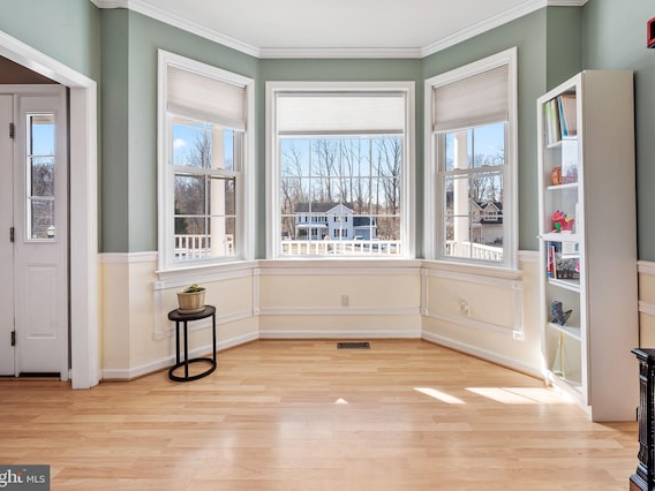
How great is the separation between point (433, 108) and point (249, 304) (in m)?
2.64

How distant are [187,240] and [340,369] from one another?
176 cm

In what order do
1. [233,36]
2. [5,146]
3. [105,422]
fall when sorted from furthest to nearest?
1. [233,36]
2. [5,146]
3. [105,422]

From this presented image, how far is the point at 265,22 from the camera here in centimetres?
329

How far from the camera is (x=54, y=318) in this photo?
304 centimetres

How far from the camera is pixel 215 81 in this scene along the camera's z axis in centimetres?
355

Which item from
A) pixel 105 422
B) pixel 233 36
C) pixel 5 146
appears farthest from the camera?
pixel 233 36

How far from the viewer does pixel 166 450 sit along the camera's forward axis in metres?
2.07

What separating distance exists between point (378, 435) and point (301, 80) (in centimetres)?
322

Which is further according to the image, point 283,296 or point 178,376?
point 283,296

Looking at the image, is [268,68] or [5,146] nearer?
[5,146]

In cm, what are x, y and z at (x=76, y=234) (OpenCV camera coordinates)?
(-183, -8, 286)

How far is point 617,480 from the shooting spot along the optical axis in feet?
5.76

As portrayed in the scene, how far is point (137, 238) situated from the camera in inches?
120

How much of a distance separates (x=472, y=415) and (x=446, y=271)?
4.92 feet

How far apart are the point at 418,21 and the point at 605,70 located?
1.56 metres

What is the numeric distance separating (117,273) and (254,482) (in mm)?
1967

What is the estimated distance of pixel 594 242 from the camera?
2279 millimetres

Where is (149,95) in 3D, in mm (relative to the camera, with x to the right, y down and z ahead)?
(-1426, -1207, 3116)

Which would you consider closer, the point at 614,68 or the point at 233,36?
the point at 614,68

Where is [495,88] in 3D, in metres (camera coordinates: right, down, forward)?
(1.43, -1.34, 3.21)

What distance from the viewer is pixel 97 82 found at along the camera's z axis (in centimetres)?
295

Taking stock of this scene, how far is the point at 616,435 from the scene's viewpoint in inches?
84.0
